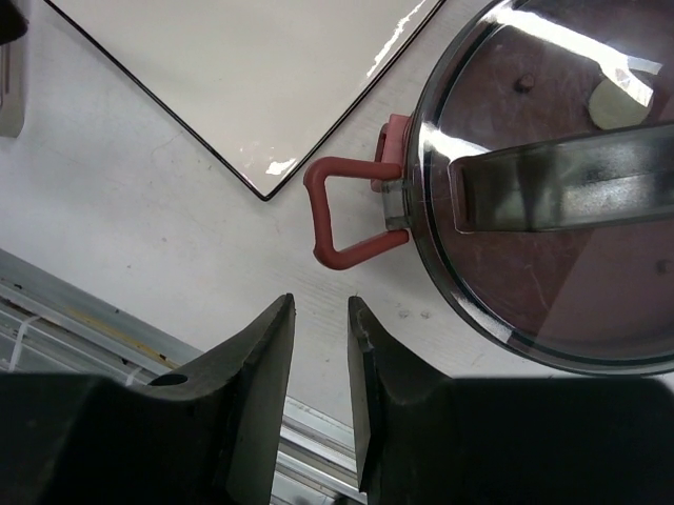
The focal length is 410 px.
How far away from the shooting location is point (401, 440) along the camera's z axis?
0.170 feet

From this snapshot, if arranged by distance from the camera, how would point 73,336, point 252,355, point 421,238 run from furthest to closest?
point 73,336, point 421,238, point 252,355

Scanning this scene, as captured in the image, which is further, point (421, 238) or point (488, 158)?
point (421, 238)

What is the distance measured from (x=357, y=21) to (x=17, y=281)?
33.8 cm

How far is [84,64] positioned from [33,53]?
42 millimetres

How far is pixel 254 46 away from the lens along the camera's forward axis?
285 millimetres

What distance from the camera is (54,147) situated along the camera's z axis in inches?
12.38

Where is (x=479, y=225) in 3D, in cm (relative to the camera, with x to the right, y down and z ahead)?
(4.6, -1.1, 13.2)

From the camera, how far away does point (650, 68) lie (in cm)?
14.3

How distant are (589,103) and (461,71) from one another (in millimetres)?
54

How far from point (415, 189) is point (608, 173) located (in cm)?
5.7

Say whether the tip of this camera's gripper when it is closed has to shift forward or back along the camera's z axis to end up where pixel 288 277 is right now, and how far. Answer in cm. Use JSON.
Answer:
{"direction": "forward", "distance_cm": 16.0}

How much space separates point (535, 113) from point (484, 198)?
0.159 feet

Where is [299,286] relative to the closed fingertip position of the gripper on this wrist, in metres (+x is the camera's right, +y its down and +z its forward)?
(-0.022, 0.004, 0.159)

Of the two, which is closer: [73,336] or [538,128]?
[538,128]

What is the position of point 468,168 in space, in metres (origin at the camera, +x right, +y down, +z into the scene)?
(0.042, -0.029, 0.133)

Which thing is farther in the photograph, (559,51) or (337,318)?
(337,318)

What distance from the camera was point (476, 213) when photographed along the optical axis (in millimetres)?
133

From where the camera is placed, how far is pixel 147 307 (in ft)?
1.070

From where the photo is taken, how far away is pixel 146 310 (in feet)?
1.071

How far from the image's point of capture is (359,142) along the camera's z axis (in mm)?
288

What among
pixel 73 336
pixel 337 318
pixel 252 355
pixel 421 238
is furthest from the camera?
pixel 73 336

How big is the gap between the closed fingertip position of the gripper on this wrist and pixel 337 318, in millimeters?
162

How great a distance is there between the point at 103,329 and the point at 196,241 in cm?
11.5

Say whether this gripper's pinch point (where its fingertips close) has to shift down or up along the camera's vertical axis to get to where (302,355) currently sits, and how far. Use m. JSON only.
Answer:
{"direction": "down", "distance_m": 0.057}

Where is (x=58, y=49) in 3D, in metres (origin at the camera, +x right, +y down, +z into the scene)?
(-0.207, -0.155, 0.302)

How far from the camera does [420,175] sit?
0.141 metres
